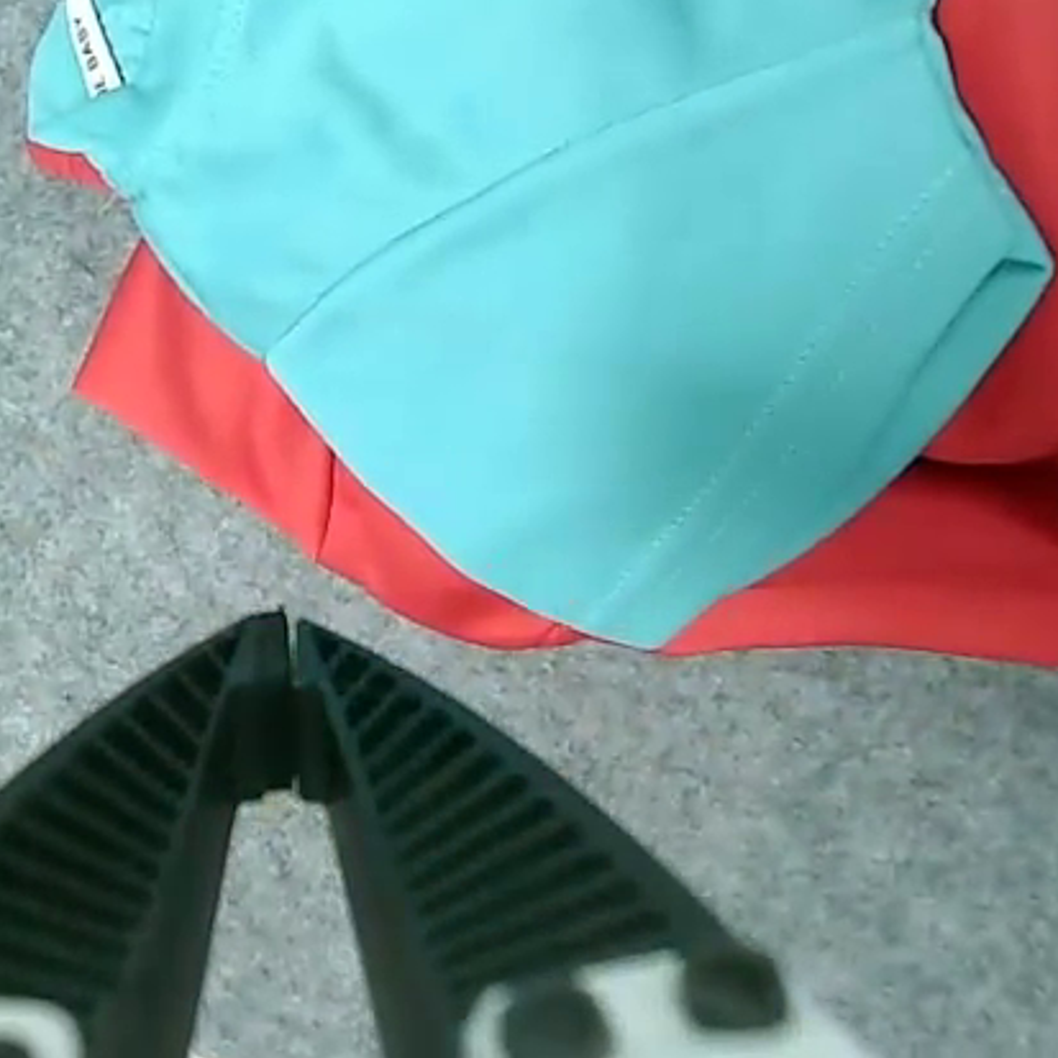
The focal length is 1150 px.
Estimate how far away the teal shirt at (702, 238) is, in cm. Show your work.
Real size ≈ 16.1 cm
Opposite edges: (149, 238), (1038, 238)
Size in the image = 1038 - 149 = 889 px
Distance from the camera = focal length × real size / size in the image = 1150 × 16.1 / 889 = 20.8 cm
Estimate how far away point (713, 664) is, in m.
0.263
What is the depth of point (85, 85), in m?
0.250
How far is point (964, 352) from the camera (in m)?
0.190
